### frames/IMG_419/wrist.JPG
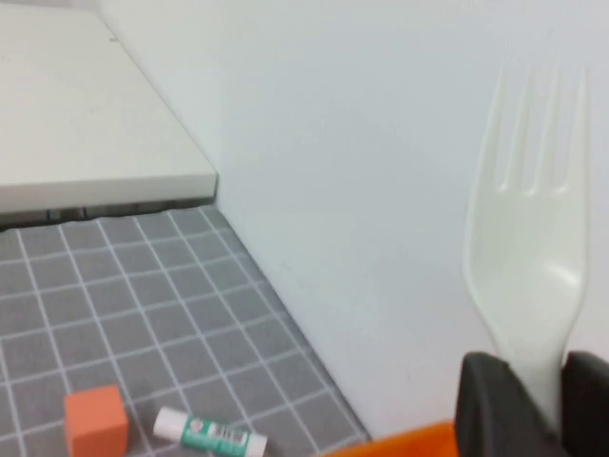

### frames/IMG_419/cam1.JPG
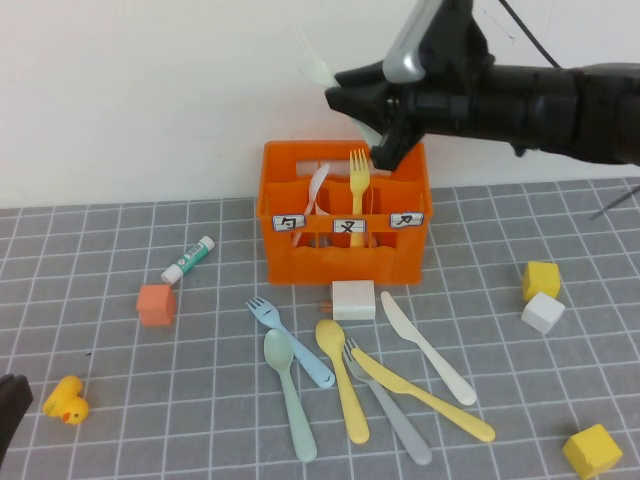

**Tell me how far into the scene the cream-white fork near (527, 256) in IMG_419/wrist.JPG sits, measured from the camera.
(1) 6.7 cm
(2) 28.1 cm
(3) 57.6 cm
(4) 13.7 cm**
(4) 13.7 cm

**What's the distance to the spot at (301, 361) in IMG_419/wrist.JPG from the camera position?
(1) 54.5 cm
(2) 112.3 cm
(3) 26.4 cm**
(1) 54.5 cm

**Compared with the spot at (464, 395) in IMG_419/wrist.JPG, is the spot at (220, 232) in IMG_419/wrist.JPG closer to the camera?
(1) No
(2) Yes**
(1) No

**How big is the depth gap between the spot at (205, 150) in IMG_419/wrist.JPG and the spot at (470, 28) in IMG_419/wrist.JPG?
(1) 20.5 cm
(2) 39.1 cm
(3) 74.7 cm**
(2) 39.1 cm

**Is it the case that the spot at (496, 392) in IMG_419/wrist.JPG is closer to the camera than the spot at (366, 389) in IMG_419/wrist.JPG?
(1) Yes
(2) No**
(1) Yes

